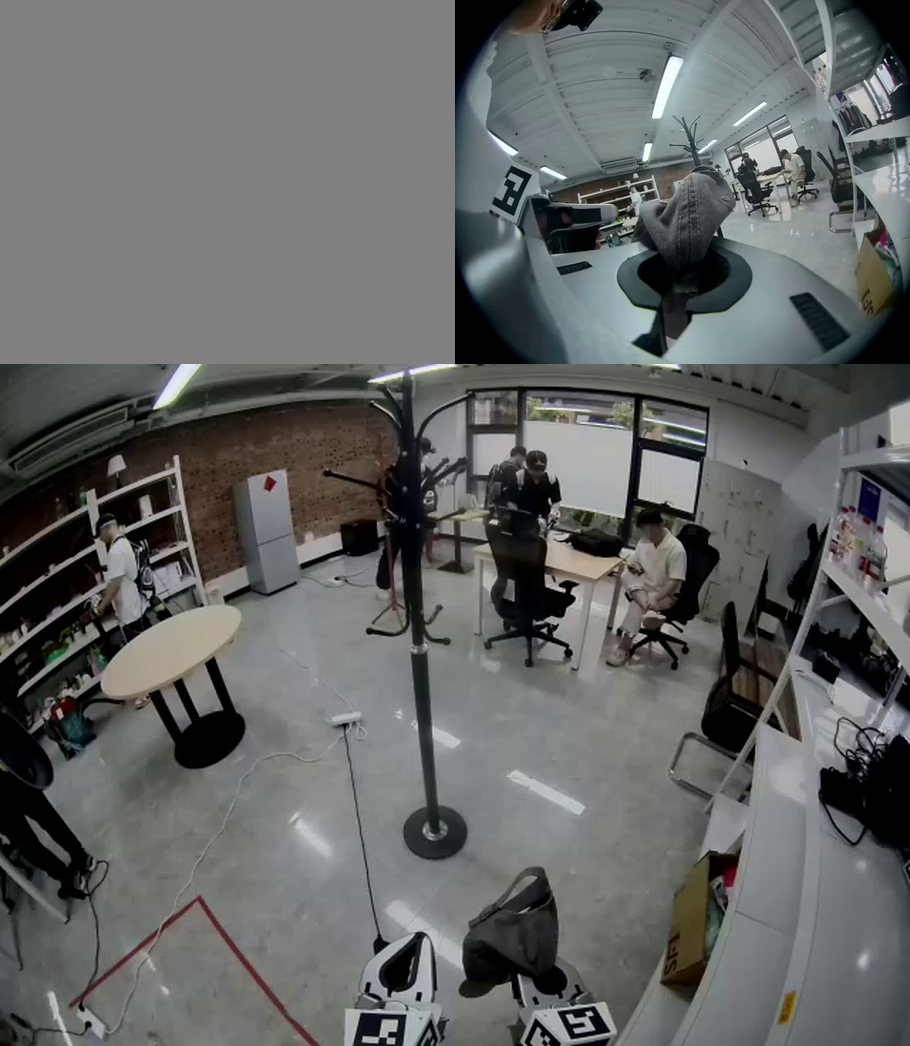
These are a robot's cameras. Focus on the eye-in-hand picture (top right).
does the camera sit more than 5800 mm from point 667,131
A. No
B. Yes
A

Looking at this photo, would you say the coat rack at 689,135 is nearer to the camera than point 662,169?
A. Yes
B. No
A

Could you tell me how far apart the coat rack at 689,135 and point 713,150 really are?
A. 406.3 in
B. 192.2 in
B

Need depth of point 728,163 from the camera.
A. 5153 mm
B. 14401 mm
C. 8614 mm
A

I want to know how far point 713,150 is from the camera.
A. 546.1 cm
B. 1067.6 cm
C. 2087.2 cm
A

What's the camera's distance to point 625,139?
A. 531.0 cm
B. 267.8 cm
B

